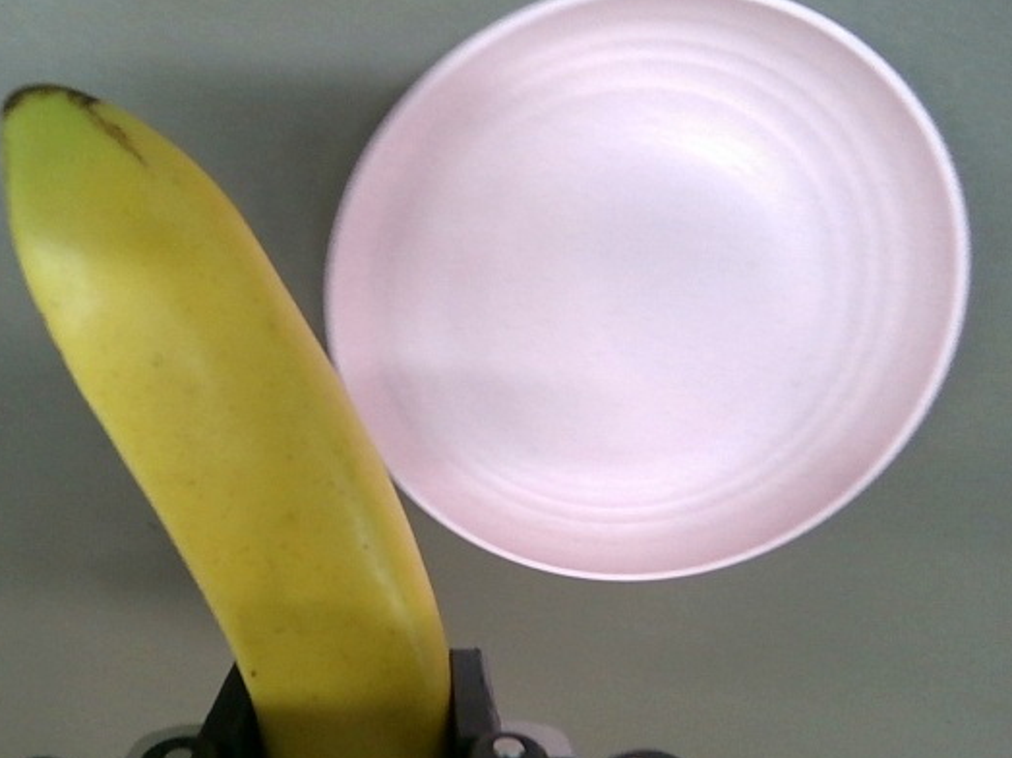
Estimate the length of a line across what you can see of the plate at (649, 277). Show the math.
Actual span ≈ 19.3 cm
Edge pixels: (518, 12), (784, 543)
Span in pixels = sqrt((784 - 518)^2 + (543 - 12)^2) = 594 px
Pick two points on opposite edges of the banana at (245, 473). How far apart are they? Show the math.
Actual span ≈ 3.4 cm
Edge pixels: (153, 507), (362, 432)
Span in pixels = sqrt((362 - 153)^2 + (507 - 432)^2) = 222 px
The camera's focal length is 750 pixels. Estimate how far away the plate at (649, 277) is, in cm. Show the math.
Depth = focal length * actual span / span in pixels = 750 * 19.3 / 594 = 24.4 cm
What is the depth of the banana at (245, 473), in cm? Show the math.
Depth = focal length * actual span / span in pixels = 750 * 3.4 / 222 = 11.5 cm
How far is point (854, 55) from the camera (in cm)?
20.0
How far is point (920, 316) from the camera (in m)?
0.225
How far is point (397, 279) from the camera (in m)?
0.257
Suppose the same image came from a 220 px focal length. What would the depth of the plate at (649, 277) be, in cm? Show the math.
Depth = focal length * actual span / span in pixels = 220 * 19.3 / 594 = 7.1 cm
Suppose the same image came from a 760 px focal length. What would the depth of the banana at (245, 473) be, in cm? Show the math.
Depth = focal length * actual span / span in pixels = 760 * 3.4 / 222 = 11.6 cm
